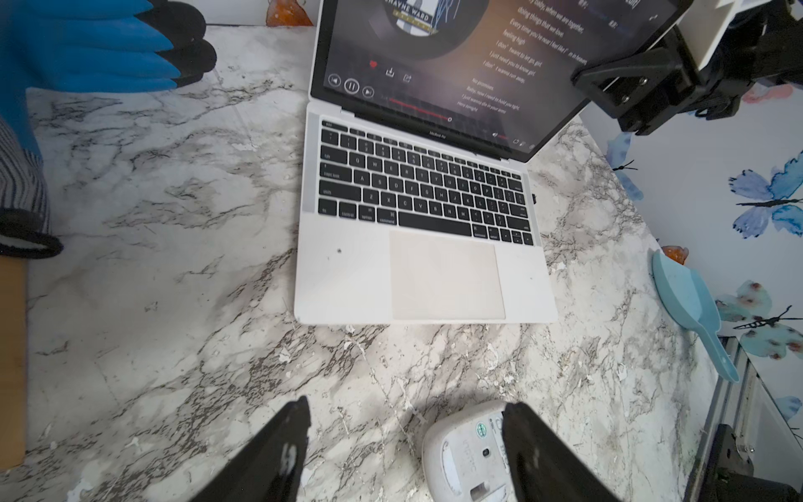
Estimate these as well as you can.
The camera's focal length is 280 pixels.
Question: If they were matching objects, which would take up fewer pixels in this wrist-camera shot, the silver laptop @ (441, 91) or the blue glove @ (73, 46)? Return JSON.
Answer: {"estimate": "the silver laptop"}

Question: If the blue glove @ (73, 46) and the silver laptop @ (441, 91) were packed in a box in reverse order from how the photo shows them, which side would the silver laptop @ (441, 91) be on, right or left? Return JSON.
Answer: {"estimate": "left"}

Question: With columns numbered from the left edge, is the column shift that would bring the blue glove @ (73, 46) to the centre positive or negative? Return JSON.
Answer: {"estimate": "positive"}

